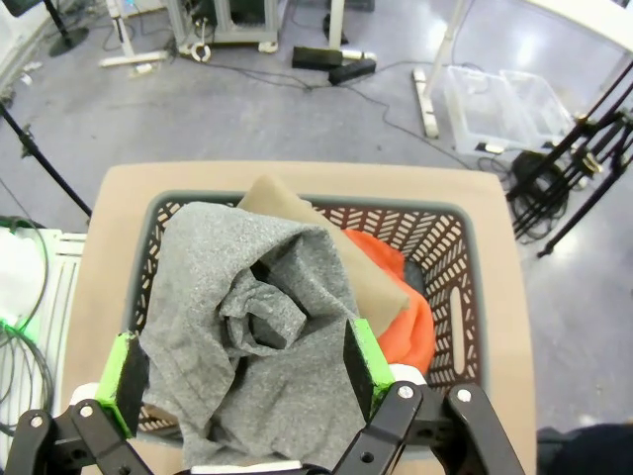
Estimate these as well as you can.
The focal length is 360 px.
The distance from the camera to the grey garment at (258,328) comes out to 0.2 m.
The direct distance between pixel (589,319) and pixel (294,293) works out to 1.7 m.
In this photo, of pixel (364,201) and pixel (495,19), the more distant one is pixel (495,19).
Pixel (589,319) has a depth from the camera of 1.3 m.
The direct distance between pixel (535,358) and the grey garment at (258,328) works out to 1.4 m.
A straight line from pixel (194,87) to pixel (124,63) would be 0.6 m long.
